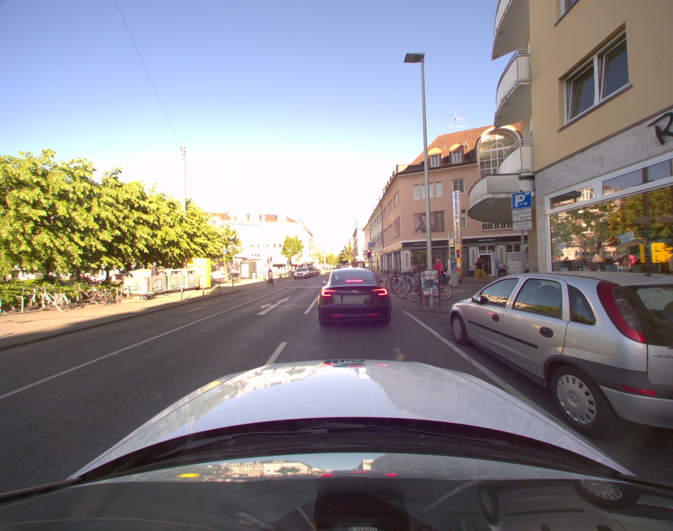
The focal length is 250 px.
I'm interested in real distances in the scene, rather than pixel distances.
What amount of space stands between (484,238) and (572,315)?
25.1 metres

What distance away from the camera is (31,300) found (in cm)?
1030

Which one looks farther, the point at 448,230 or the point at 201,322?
the point at 448,230

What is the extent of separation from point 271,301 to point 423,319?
284 inches

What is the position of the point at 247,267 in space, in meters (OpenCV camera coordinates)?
(-13.67, 0.59, 36.85)

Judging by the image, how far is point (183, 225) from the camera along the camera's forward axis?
18.2 metres

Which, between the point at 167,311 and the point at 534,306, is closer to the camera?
the point at 534,306

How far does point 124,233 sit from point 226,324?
1205 cm

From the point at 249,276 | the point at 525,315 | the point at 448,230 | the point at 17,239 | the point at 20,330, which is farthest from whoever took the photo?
the point at 249,276

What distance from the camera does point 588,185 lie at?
683 centimetres

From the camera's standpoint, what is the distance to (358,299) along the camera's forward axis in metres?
5.80

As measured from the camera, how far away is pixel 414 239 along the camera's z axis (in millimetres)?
26928

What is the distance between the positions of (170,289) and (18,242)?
697cm

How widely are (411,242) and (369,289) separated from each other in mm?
22351

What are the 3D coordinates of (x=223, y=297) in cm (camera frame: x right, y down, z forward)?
(-691, 195, 1478)

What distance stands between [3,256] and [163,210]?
7.37 metres

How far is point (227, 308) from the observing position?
1003cm

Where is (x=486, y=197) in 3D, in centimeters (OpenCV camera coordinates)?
(503, -228, 869)

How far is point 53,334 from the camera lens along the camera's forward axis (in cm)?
674

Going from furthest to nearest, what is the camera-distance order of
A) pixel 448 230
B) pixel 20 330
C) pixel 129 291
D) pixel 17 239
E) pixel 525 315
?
pixel 448 230, pixel 129 291, pixel 17 239, pixel 20 330, pixel 525 315

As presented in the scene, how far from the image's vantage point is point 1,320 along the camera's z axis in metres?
8.70

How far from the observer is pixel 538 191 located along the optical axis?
8.42m

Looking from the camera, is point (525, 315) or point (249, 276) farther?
point (249, 276)
